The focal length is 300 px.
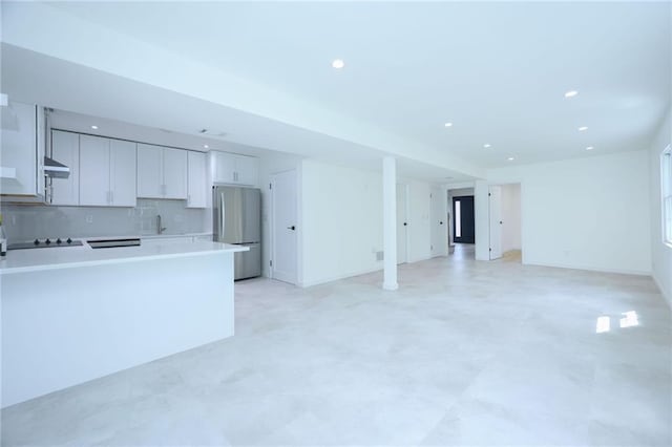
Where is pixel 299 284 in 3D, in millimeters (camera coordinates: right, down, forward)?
(-609, 1033, 5086)

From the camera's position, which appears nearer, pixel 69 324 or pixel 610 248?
pixel 69 324

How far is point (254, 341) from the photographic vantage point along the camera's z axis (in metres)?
2.86

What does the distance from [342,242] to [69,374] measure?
419cm

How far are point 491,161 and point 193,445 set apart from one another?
7.03 m

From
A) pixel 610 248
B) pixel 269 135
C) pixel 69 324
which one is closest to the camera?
pixel 69 324

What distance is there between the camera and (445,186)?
352 inches

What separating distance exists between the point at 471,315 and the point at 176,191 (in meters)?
5.15

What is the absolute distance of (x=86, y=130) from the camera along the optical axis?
450cm

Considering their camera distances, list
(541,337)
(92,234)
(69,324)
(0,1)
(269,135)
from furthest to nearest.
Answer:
1. (92,234)
2. (269,135)
3. (541,337)
4. (69,324)
5. (0,1)

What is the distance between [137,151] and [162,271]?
3440mm

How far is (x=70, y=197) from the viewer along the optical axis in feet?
14.7

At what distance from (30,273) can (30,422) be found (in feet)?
3.02

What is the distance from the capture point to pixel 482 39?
2111 mm

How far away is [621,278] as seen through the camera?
17.8 feet

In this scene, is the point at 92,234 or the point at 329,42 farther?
the point at 92,234

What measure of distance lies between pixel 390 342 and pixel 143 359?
6.91 ft

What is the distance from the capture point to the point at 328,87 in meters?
2.86

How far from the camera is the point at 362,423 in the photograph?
170 cm

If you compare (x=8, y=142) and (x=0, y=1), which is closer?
(x=0, y=1)

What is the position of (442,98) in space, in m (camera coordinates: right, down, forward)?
(1.10, -1.30, 3.13)

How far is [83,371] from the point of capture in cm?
221

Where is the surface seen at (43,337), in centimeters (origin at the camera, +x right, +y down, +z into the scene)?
(-202, 79, 209)
